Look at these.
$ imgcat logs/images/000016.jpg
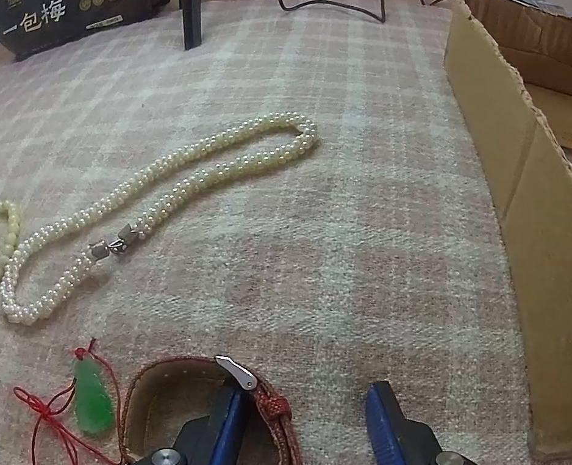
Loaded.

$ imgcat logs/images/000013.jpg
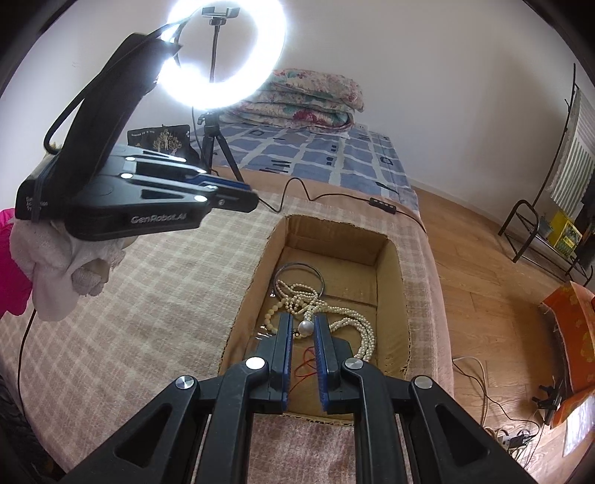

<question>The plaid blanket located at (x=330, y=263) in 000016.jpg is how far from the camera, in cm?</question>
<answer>~14.6 centimeters.</answer>
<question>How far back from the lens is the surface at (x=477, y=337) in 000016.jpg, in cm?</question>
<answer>~12.2 centimeters.</answer>
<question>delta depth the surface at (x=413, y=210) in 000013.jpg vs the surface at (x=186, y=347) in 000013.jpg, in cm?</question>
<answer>~33.7 centimeters.</answer>
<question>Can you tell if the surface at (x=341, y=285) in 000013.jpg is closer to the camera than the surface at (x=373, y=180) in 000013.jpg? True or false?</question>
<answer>True.</answer>
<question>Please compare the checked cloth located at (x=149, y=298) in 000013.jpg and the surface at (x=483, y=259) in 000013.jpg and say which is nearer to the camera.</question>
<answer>The checked cloth located at (x=149, y=298) in 000013.jpg.</answer>
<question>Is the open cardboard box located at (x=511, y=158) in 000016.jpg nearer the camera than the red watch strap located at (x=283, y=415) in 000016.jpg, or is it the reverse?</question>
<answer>The red watch strap.</answer>
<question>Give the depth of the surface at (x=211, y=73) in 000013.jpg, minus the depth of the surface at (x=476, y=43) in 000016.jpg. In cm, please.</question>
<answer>13.6 centimeters.</answer>
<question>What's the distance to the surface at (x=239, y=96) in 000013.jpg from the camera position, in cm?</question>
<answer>~31.0 centimeters.</answer>
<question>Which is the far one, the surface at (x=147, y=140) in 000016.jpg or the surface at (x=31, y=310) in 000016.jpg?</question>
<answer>The surface at (x=147, y=140) in 000016.jpg.</answer>
